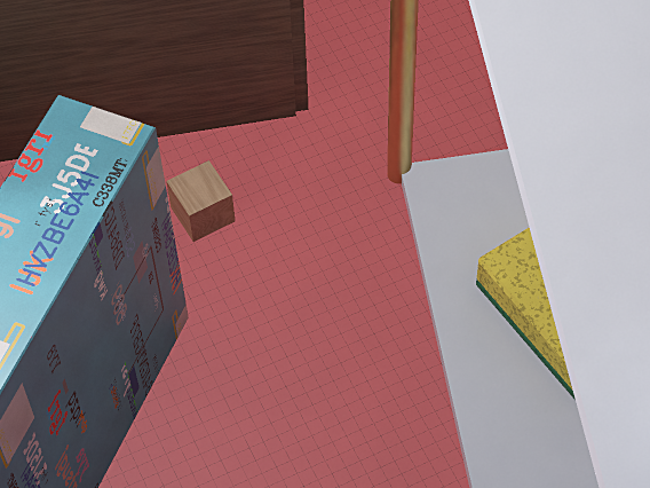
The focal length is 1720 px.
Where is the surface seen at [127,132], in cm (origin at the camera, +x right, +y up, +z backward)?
(-9.7, 5.5, -84.8)

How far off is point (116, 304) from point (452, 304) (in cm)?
21.6

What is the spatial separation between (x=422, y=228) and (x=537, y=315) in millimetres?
102

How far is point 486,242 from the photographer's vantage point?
3.350 feet

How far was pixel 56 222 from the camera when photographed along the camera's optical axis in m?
0.820

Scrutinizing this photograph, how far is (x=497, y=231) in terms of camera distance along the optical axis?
1.025m

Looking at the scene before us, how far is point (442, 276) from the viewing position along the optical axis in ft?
3.310

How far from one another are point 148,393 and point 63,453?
11.0cm

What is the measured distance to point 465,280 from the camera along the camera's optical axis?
3.305 feet

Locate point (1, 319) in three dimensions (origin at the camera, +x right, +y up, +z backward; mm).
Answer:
(-148, -34, -793)

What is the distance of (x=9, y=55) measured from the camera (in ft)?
3.247

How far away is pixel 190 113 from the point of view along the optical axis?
3.495 ft

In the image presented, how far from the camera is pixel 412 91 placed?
98.3 centimetres

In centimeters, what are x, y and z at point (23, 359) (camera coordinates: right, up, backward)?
(-13.7, -5.2, -78.5)

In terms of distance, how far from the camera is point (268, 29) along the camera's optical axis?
3.316ft
